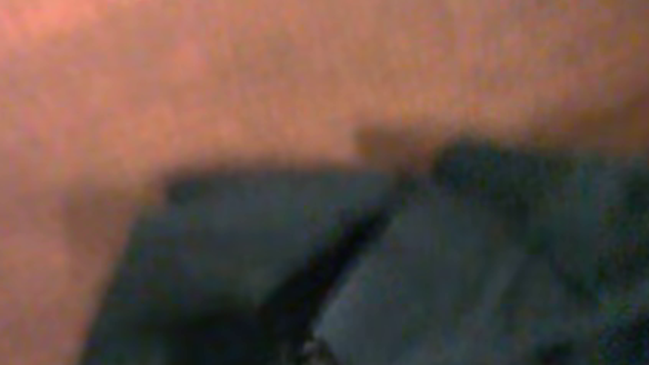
lateral move to align with the dark fabric seen at (540, 296) (inches):
2 right
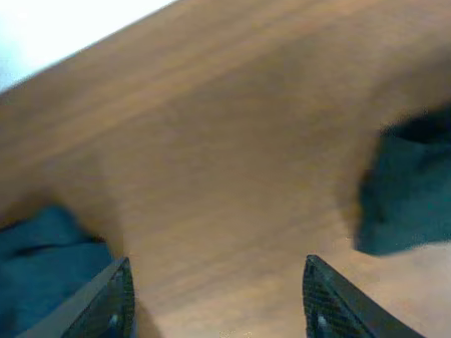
lateral move to align with the dark cloth seen at (13, 276) (inches):
11 left
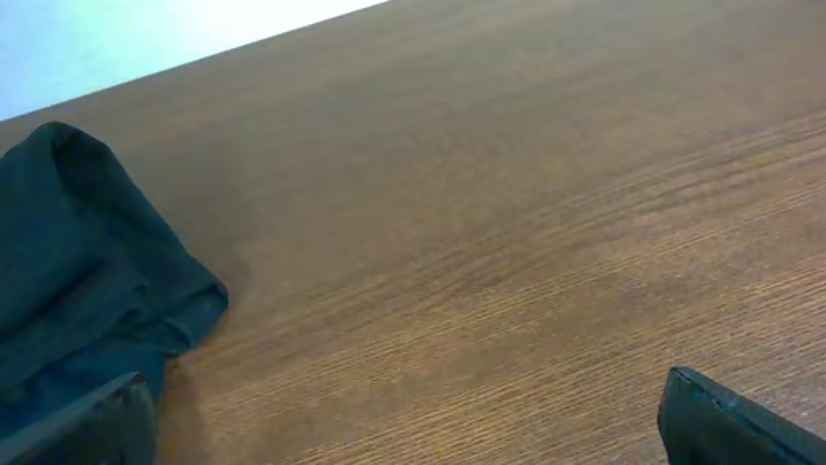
lateral move to align with the navy garment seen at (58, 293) (inches):
7 left
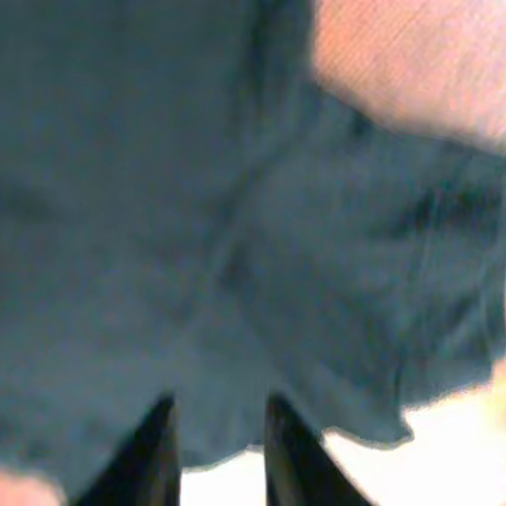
lateral move to align with the navy garment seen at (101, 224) (inches):
2 left
